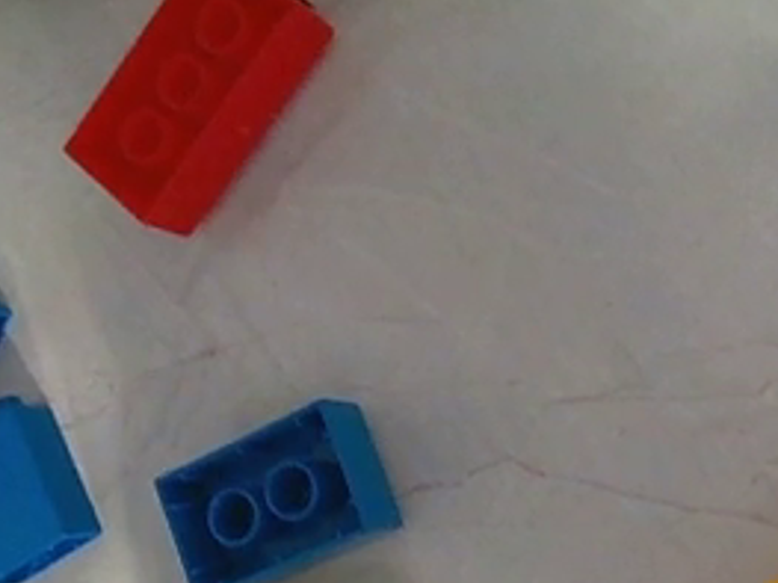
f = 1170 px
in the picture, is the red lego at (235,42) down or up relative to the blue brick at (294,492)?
up
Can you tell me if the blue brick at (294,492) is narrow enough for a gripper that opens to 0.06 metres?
yes
